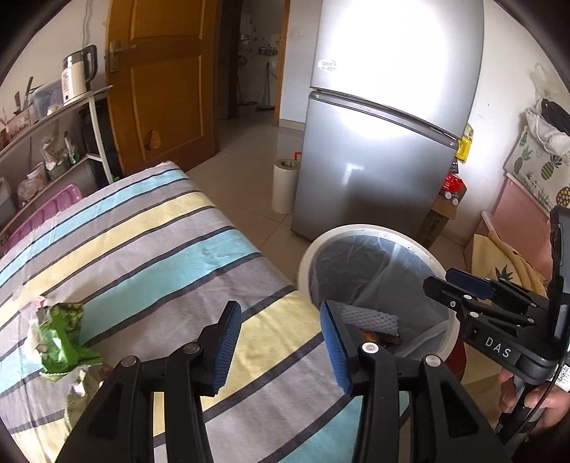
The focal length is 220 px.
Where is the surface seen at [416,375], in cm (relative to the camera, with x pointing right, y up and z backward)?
(5.1, -4.8, -6.1)

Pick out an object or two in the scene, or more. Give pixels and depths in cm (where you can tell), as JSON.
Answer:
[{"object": "crumpled green wrapper", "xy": [59, 340]}, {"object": "bin", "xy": [360, 230], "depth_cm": 33.1}, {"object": "paper roll", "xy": [285, 185], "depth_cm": 97.6}]

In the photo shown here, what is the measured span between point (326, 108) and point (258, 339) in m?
0.647

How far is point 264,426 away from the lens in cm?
11.3

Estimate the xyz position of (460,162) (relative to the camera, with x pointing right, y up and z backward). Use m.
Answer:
(0.904, 0.439, -0.771)

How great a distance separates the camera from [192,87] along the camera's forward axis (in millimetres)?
1027

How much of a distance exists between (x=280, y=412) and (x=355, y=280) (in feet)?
1.054

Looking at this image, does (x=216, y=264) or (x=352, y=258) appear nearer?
(x=216, y=264)

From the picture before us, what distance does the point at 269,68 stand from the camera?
2716mm

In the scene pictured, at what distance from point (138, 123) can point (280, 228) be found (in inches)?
38.50

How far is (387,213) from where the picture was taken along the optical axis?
68.1cm

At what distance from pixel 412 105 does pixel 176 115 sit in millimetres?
1260

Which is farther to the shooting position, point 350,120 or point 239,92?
point 239,92

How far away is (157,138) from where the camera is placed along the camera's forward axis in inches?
39.81

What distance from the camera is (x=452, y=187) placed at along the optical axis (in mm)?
734

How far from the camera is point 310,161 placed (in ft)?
2.297

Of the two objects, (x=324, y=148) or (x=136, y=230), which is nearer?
(x=136, y=230)

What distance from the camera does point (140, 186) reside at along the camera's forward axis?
302 millimetres
